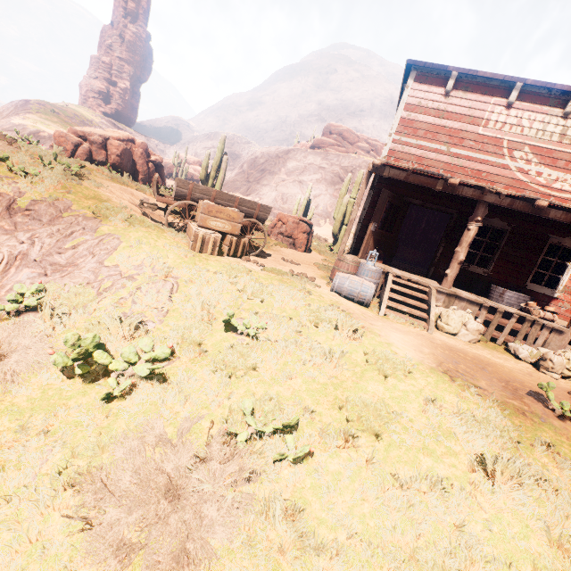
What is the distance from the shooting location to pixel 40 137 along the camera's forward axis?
28328mm

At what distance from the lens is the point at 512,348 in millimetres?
7277

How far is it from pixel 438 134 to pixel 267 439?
33.4ft

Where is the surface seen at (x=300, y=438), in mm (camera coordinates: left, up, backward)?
(-163, -1692, -3156)

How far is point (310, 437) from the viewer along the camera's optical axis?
319cm

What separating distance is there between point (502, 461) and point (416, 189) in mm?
8416

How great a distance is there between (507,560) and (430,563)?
735mm

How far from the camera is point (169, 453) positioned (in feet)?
8.61

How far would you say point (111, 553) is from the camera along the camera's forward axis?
204 centimetres

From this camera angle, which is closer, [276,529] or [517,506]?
[276,529]

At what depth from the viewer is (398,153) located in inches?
373

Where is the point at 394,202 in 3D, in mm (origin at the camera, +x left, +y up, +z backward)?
(-3472, 2650, -9070)

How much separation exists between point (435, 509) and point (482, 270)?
28.2ft

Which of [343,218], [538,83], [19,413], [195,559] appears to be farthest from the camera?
[343,218]

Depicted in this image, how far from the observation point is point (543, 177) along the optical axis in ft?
27.9

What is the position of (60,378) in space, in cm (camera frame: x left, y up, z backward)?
(275, -114, -348)

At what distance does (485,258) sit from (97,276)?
18330 millimetres

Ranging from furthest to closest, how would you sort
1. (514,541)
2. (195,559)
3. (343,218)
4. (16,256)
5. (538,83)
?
(343,218) > (538,83) > (16,256) > (514,541) > (195,559)

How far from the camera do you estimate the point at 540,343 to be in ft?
24.8

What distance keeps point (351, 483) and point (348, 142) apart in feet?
181

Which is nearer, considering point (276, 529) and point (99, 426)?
point (276, 529)

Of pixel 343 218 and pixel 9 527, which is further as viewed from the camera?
pixel 343 218

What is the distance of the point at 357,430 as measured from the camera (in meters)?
3.35
